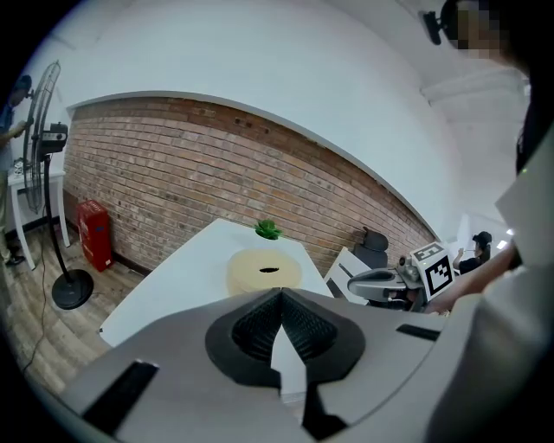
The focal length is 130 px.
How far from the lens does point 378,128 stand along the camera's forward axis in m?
0.679

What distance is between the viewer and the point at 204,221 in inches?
32.24

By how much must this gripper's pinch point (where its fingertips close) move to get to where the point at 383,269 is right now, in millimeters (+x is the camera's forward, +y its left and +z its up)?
(118, -218, -48)

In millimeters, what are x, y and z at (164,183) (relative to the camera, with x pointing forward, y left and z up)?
(700, 770, 263)

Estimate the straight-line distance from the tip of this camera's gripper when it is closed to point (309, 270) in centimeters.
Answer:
54.2

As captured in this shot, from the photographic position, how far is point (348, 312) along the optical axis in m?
0.064

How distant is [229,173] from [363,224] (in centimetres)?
112.9

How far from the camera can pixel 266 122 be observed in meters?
0.705

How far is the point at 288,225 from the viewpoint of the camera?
0.922 meters

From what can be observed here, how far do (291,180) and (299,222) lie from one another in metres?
0.303

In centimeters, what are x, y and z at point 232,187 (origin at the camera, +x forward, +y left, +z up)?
(79.0, 29.5, 22.6)

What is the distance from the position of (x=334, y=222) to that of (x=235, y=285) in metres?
0.895

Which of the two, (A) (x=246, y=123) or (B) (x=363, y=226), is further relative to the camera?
(B) (x=363, y=226)

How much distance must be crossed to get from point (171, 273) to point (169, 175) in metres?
0.744

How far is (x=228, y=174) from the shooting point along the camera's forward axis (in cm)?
76.3

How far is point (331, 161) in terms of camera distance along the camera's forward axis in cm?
83.8

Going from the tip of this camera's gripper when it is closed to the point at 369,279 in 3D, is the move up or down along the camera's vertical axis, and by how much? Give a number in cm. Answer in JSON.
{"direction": "down", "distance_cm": 6.7}

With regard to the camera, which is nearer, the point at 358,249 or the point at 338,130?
the point at 338,130

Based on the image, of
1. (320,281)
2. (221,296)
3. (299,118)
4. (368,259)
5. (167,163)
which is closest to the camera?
(221,296)

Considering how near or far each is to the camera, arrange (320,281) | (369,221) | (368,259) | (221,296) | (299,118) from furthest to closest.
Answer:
1. (369,221)
2. (368,259)
3. (299,118)
4. (320,281)
5. (221,296)

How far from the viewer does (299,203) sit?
89.1cm

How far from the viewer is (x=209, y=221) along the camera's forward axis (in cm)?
82.5

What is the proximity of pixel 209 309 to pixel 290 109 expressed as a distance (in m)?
0.870

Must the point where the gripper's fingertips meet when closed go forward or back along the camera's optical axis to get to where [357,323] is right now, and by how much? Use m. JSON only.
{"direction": "back", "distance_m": 0.058}

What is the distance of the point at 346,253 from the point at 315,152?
717 mm

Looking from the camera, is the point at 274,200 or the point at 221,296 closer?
the point at 221,296

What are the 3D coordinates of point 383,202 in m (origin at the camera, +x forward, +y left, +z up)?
(1.012, -0.970, 0.184)
